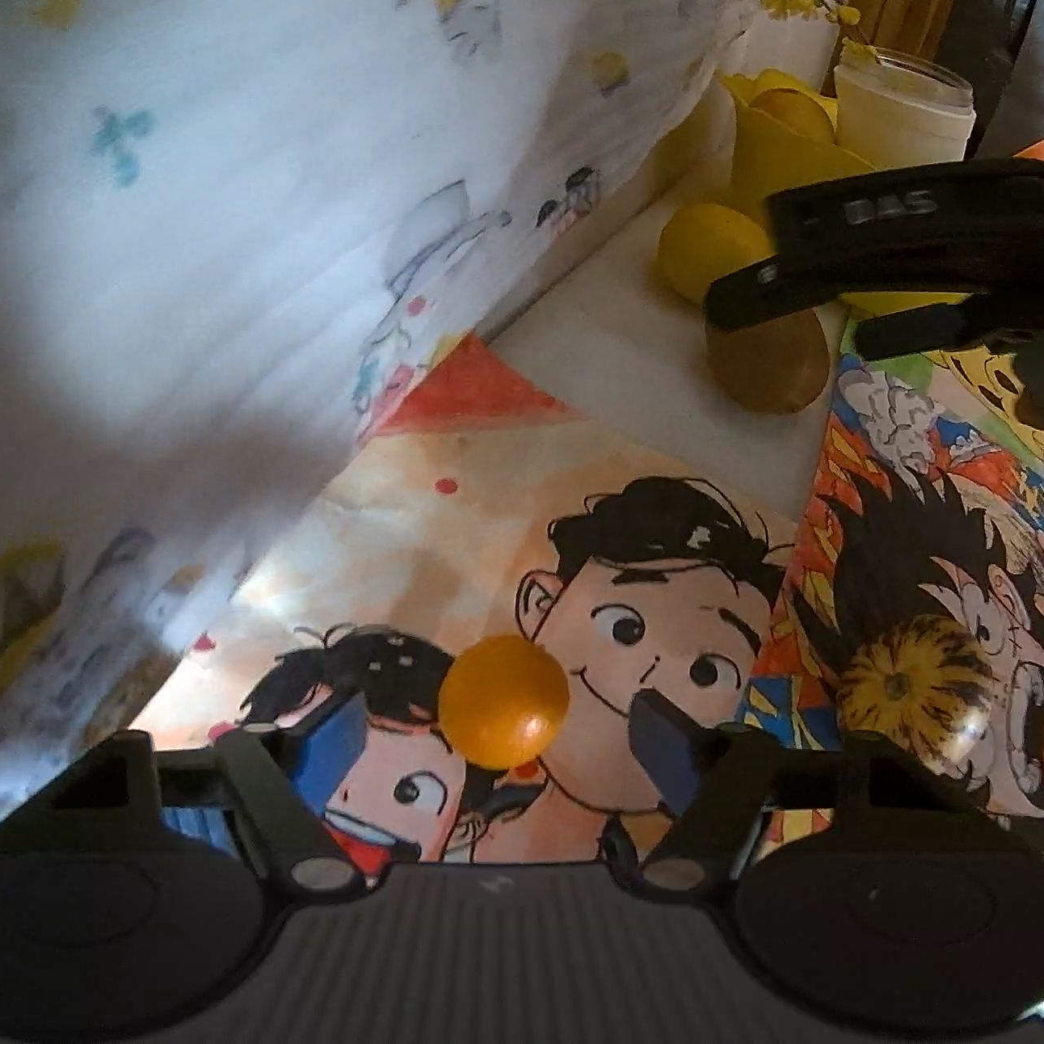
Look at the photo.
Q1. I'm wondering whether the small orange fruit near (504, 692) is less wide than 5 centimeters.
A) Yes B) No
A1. A)

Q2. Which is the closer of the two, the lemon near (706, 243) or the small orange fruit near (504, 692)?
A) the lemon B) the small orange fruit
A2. B)

